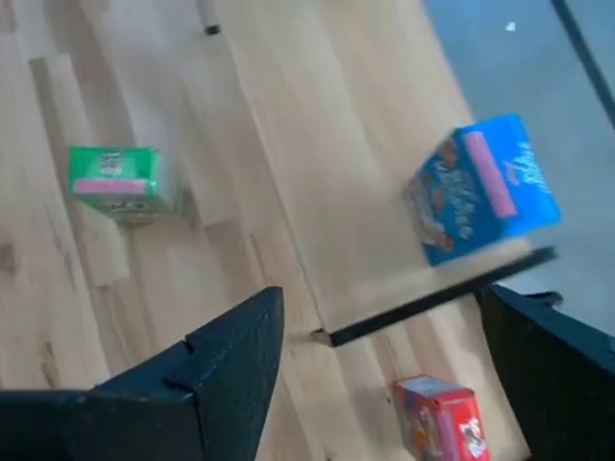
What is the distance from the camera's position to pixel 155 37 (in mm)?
529

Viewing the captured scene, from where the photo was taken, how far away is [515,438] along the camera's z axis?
1.497ft

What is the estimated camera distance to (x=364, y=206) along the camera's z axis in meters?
0.348

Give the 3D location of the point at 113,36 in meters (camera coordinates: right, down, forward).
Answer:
(-0.234, -0.235, 0.524)

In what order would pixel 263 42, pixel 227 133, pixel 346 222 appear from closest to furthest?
pixel 346 222 < pixel 263 42 < pixel 227 133

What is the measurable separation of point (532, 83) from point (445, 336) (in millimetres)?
1510

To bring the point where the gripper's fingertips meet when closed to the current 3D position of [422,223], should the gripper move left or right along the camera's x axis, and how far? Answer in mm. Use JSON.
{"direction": "right", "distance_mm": 70}

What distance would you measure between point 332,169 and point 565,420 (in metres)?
0.299

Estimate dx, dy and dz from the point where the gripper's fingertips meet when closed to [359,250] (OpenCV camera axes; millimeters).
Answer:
(22, -3, 231)

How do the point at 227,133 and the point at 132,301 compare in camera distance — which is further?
the point at 227,133

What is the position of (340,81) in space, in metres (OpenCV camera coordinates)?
(0.030, -0.134, 0.372)

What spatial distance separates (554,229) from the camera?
144.5cm

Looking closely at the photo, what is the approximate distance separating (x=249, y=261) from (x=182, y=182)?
12.0 cm

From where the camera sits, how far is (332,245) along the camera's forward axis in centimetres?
33.8

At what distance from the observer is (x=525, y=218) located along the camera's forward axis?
22.1 cm

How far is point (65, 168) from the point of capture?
48.4 centimetres

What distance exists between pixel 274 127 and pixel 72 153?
168 mm

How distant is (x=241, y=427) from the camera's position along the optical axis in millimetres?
78

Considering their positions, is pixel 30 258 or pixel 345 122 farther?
pixel 30 258

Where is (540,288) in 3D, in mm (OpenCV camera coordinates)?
(823, 206, 1389)

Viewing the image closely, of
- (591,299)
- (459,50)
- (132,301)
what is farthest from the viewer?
(459,50)

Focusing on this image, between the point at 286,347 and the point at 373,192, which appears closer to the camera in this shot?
the point at 373,192

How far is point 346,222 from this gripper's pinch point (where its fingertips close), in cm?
23.8

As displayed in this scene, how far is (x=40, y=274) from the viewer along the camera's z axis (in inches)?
17.97

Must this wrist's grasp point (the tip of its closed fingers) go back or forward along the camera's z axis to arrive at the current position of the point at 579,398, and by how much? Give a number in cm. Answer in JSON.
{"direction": "back", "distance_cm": 4.5}

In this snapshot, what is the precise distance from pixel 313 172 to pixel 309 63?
10.4 cm

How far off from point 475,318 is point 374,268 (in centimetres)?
22.3
